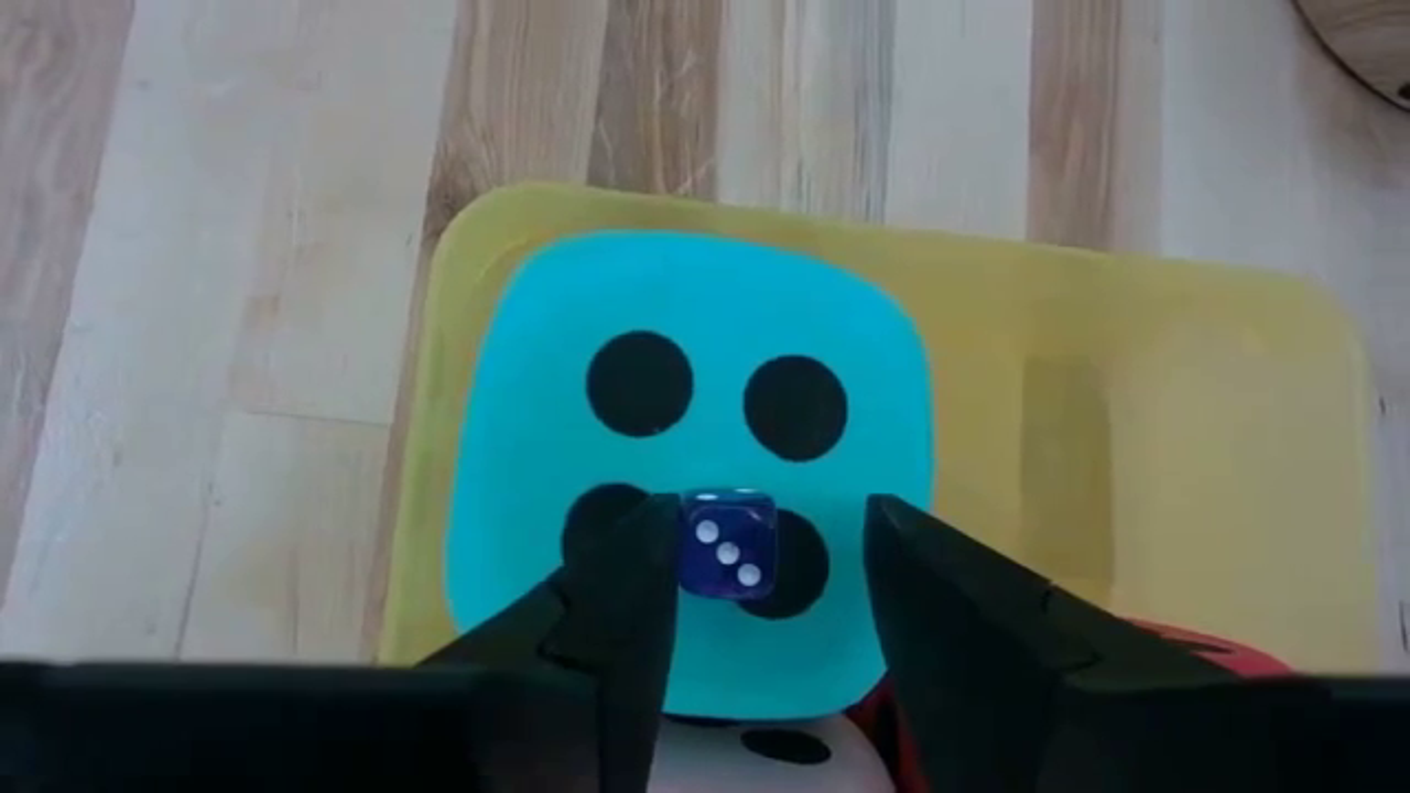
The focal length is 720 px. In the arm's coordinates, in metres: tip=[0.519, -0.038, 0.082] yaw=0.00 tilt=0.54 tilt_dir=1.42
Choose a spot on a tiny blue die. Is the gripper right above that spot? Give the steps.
Tiny blue die: at (723, 545)
Going straight down, the gripper lands at: (778, 519)
Offset right in the picture ≈ -0.009 m
Offset up in the picture ≈ -0.003 m
Picture right, in the arm's axes = (cos(yaw), sin(yaw)) = (cos(0.00), sin(0.00)) = (1.000, 0.000)
Picture up, in the arm's axes = (-sin(yaw), cos(yaw)) = (0.000, 1.000)
Move = offset right · picture right + offset up · picture up = -0.009 · (1.000, 0.000) + (-0.003) · (0.000, 1.000) = (-0.009, -0.003) m
Target = tip + move = (0.519, -0.038) + (-0.009, -0.003) = (0.510, -0.041) m
Distance to move = √((-0.009)² + (-0.003)²) = 0.009 m
Lined up (within 0.02 m)? 0.009 < 0.02, so yes
